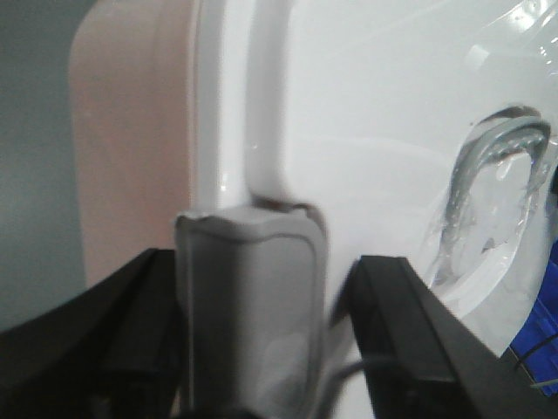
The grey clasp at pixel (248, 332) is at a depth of 9 cm.
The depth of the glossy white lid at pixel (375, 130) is 11 cm.
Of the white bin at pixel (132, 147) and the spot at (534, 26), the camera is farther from the spot at (534, 26).
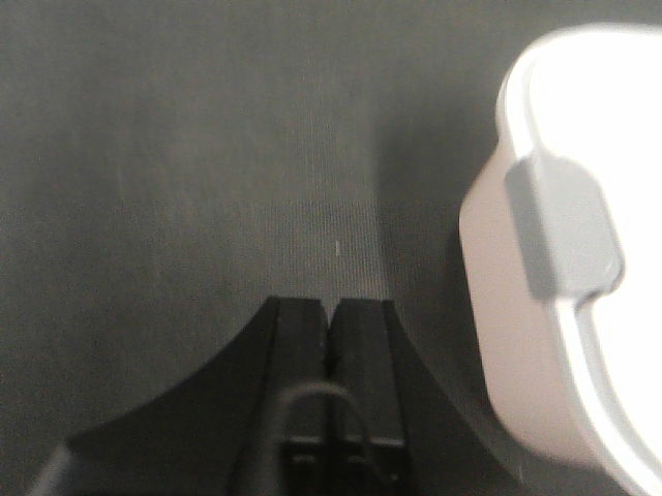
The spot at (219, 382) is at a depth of 8 cm.
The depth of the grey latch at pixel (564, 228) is 20 cm.
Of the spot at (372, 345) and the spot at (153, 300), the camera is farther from the spot at (153, 300).
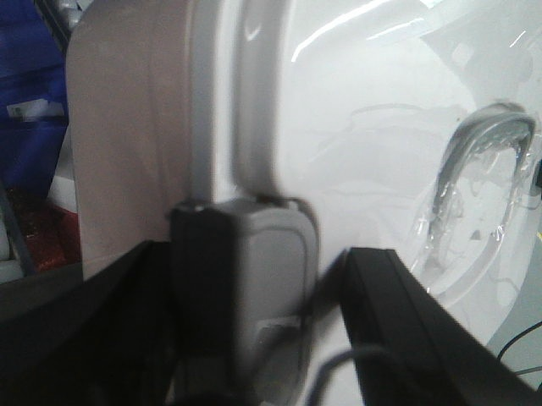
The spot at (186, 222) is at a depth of 9 cm.
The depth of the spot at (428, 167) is 14 cm.
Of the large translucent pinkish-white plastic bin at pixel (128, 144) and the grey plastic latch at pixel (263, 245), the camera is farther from the large translucent pinkish-white plastic bin.
